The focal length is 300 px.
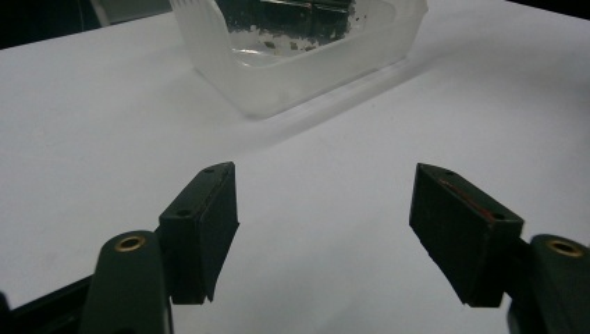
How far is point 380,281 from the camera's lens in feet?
0.538

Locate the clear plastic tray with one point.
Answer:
(299, 68)

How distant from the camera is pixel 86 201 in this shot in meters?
0.196

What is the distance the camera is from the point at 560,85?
31.1 cm

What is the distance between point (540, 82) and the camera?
31.4 cm

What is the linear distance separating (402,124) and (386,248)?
0.123 meters

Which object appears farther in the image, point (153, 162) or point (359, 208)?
point (153, 162)

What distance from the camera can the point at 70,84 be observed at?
0.290m

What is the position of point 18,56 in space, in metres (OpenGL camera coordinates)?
(-0.298, 0.120, -0.323)

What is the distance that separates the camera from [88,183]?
0.678ft

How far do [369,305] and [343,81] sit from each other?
20.5 centimetres

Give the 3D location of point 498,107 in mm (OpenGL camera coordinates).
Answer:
(190, 56, -280)

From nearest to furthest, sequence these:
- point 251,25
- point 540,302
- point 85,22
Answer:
point 540,302, point 251,25, point 85,22

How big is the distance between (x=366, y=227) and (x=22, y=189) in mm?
228

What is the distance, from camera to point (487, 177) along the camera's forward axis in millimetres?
219

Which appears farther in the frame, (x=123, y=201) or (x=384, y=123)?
(x=384, y=123)

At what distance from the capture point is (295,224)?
0.615 feet

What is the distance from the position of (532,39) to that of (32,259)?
0.550 metres
